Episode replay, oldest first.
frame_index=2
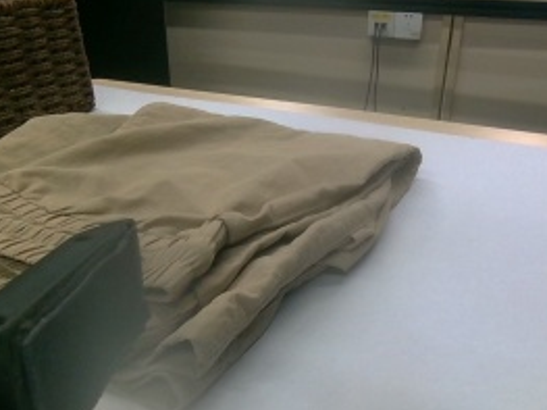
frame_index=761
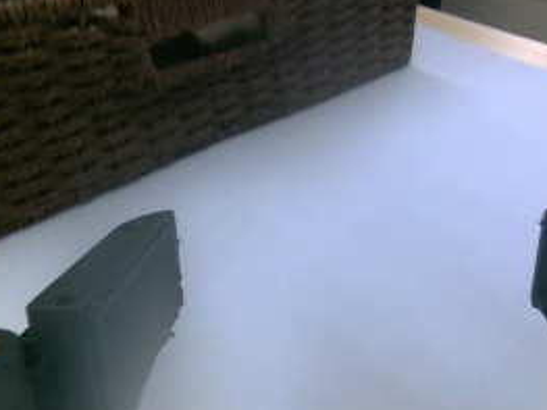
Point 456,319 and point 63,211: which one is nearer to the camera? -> It's point 456,319.
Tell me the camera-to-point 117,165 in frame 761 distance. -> The depth is 29 centimetres.
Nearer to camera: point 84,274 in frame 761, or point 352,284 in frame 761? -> Point 84,274 in frame 761 is in front.
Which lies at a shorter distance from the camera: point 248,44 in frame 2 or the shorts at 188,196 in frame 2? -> Closer: the shorts at 188,196 in frame 2
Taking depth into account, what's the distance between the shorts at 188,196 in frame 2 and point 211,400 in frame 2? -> Roughly 14 centimetres in a straight line.
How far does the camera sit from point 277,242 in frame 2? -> It's roughly 23 centimetres from the lens.
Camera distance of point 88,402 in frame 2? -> I'd estimate 7 centimetres.
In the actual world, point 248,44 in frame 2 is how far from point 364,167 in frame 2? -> My estimate is 147 centimetres.
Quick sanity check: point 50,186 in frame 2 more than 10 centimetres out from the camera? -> yes
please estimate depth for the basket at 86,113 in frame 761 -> Roughly 26 centimetres from the viewpoint.
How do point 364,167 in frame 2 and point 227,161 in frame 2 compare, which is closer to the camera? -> Point 364,167 in frame 2, I think.
